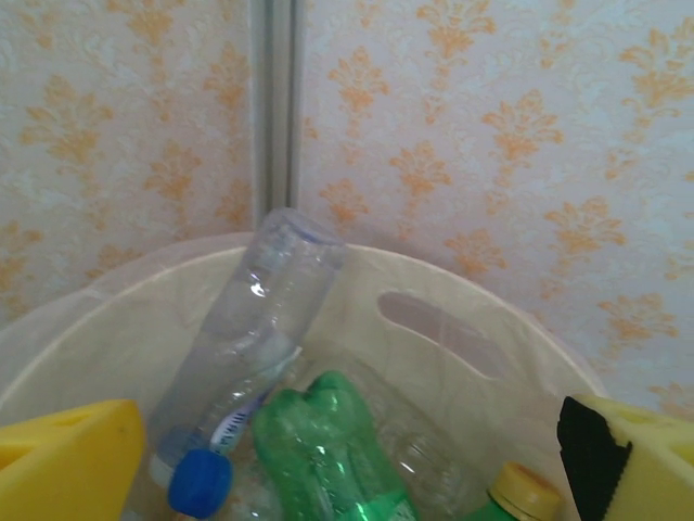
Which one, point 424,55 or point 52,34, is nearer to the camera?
point 52,34

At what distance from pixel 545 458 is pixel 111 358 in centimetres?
22.4

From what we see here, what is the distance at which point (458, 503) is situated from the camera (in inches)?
9.47

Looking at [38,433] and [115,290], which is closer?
[38,433]

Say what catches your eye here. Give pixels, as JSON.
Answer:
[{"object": "clear blue-capped bottle", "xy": [255, 326]}]

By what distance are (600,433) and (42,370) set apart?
0.639 feet

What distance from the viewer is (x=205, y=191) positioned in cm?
39.3

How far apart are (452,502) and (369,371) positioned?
96 mm

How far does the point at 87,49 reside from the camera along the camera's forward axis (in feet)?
0.833

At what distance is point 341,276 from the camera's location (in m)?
0.277

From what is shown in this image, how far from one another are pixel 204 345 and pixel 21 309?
0.448 ft

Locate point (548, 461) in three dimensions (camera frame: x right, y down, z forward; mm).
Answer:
(105, 102, 216)

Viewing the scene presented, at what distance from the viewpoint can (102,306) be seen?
0.200 meters

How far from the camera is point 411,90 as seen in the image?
1.162 ft

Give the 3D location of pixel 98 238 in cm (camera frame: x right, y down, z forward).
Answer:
(-18.0, -1.7, 31.2)

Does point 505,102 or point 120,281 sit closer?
point 120,281

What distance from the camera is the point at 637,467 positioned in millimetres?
67

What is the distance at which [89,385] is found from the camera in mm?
196
